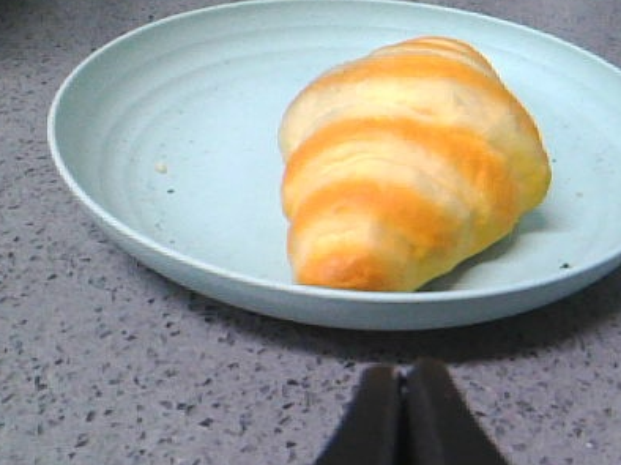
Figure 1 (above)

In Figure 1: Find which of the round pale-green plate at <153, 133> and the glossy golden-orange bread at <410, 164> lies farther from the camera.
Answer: The round pale-green plate.
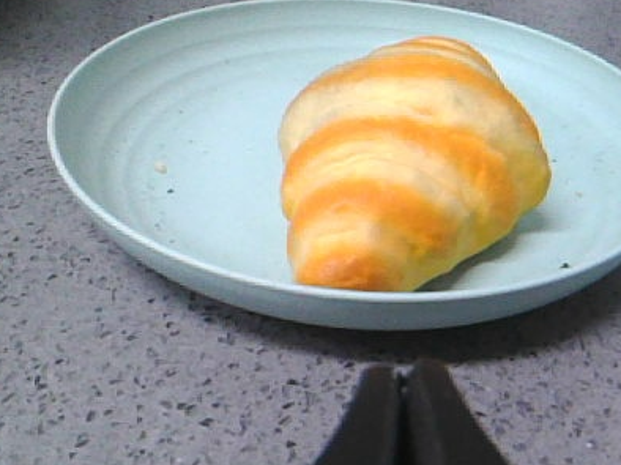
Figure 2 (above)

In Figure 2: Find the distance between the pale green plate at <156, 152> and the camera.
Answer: 0.263 m.
